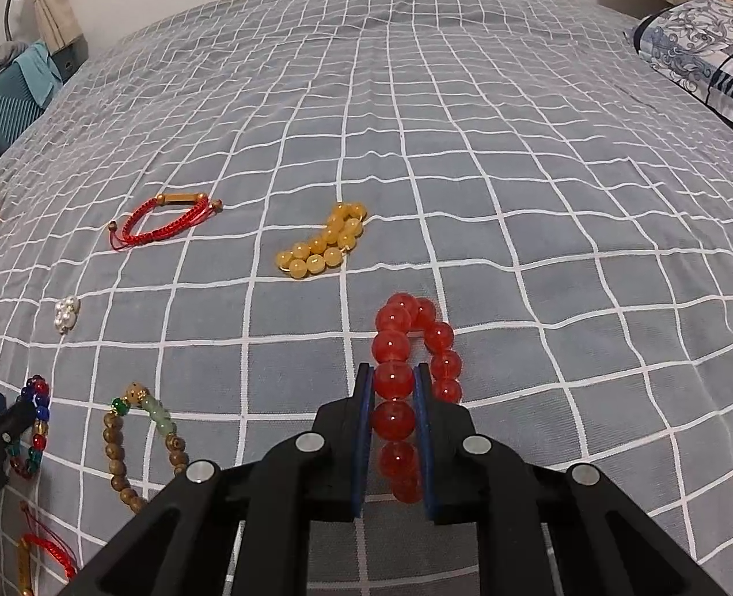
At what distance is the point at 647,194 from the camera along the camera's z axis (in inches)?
7.85

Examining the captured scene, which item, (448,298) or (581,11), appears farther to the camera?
(581,11)

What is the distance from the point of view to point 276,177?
241 mm

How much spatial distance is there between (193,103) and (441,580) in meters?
0.54

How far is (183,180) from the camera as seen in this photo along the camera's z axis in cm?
25.6

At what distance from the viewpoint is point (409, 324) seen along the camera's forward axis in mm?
140

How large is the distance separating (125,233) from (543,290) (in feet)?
0.91

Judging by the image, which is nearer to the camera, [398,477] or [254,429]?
[398,477]

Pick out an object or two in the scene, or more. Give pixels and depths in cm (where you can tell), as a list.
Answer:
- yellow bead bracelet (322, 242)
- gray checked bed cover (561, 202): 20.2 cm
- red bead bracelet (405, 372)

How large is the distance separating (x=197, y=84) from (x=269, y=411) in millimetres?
553

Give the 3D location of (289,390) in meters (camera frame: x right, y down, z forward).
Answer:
(-0.034, 0.041, 0.151)

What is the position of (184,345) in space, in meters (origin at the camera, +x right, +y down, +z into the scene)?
(-0.094, 0.025, 0.166)

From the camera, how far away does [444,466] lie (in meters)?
0.07

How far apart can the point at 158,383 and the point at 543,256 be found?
8.54 inches

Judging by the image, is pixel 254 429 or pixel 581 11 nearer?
pixel 254 429

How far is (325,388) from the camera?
15.1cm

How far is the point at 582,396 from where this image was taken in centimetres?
13.4

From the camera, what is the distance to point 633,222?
0.609ft
